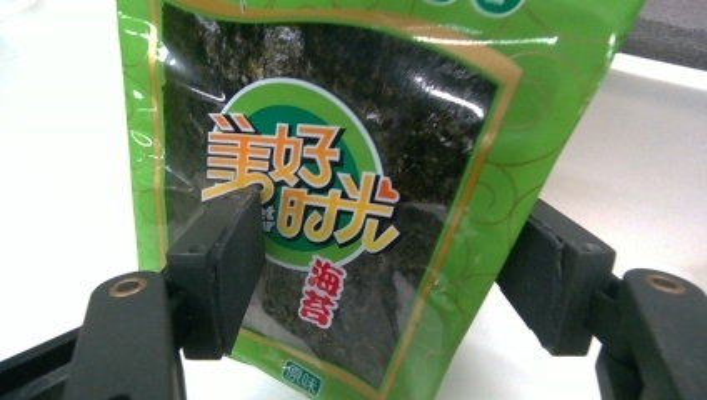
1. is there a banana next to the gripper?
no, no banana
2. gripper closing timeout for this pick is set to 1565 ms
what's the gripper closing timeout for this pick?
the gripper closing timeout is 1565 ms.
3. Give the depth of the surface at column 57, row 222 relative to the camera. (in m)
0.16 metres
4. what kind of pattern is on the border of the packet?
thin curly swirls
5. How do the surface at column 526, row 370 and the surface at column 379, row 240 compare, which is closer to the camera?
the surface at column 379, row 240
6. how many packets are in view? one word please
one
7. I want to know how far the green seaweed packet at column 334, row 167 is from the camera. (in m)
0.09 metres
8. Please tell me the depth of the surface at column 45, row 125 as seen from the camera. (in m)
0.16 metres
